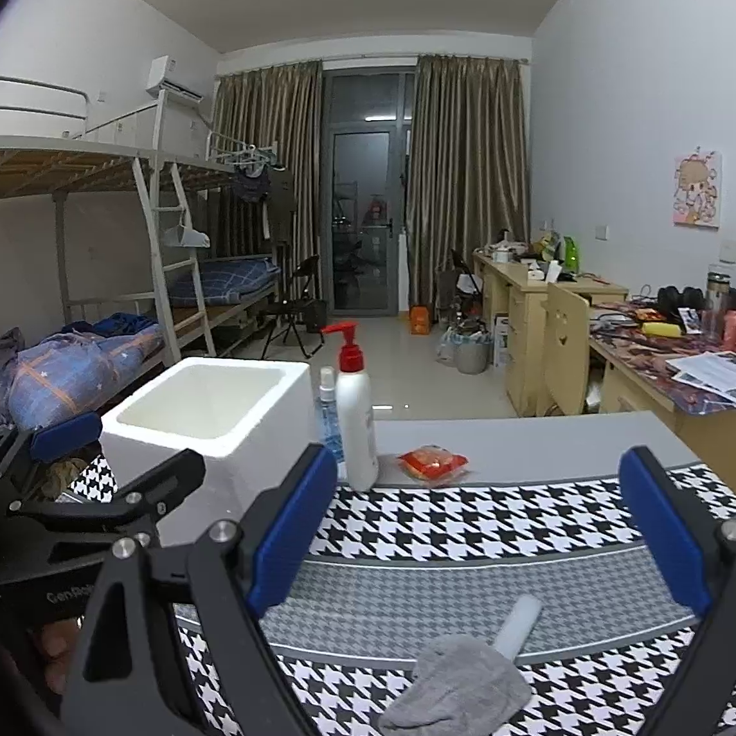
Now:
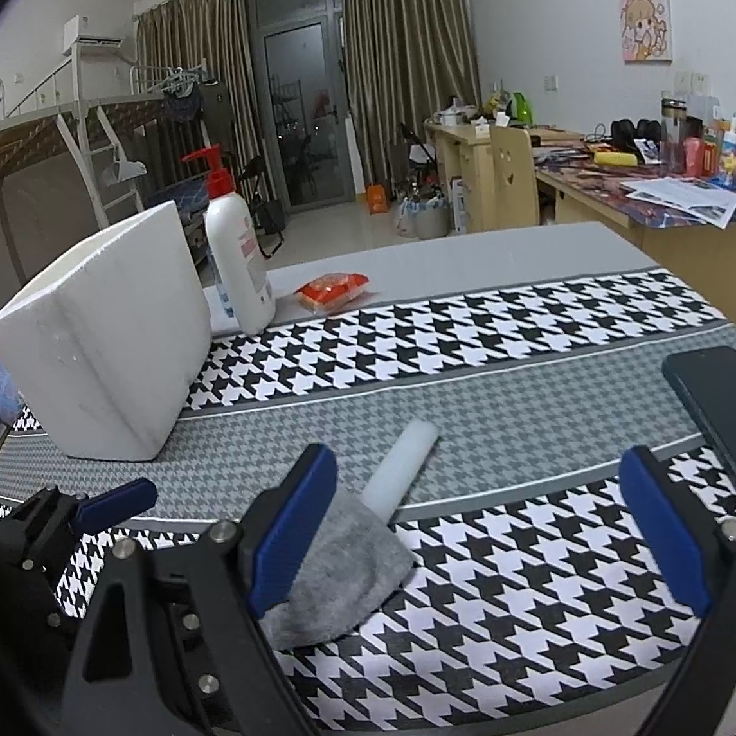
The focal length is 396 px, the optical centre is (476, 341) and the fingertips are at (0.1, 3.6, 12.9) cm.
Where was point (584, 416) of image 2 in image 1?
[642, 594]
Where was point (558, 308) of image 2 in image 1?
[621, 503]
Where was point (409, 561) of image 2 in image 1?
[529, 691]
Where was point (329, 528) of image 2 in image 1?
[486, 672]
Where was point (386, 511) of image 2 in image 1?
[511, 659]
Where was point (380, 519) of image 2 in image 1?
[511, 665]
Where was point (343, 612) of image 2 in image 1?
[486, 724]
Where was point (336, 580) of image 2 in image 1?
[484, 705]
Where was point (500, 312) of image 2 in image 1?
[577, 505]
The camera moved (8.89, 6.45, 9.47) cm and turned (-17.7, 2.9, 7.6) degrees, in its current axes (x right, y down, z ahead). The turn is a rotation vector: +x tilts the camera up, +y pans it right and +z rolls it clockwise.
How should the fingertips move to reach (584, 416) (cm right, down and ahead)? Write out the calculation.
Match in image 1: (642, 594)
Lens distortion: too large to triangulate
Estimated depth: about 25.6 cm
Right of the camera: about 7.3 cm
Down from the camera: about 5.0 cm
From the fingertips = (right, down, depth) - fingertips = (7.3, 5.0, 25.6) - (0.1, 3.6, 12.9) = (7.2, 1.4, 12.7) cm
Would closing now pinch that exact spot? no
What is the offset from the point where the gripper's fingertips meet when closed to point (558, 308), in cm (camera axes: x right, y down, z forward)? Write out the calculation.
Match in image 1: (621, 503)
Lens distortion: too large to triangulate
Estimated depth: about 37.1 cm
Right of the camera: about 7.8 cm
Down from the camera: about -3.2 cm
From the fingertips = (right, down, depth) - fingertips = (7.8, -3.2, 37.1) - (0.1, 3.6, 12.9) = (7.7, -6.8, 24.2) cm
Would closing now pinch that exact spot? no
